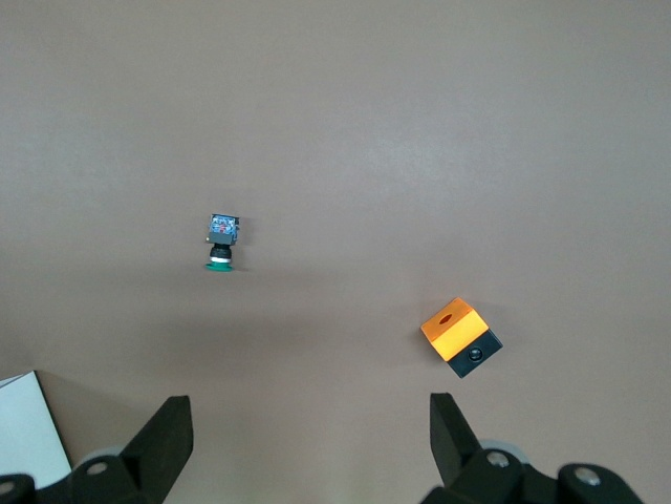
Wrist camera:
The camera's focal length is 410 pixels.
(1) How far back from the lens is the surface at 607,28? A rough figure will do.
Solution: 21 in
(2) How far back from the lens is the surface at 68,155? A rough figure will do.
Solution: 23 in
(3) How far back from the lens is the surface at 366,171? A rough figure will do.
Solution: 23 in
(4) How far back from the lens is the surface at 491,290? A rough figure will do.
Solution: 23 in
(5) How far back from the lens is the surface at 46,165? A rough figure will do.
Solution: 23 in
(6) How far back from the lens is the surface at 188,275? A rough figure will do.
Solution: 23 in
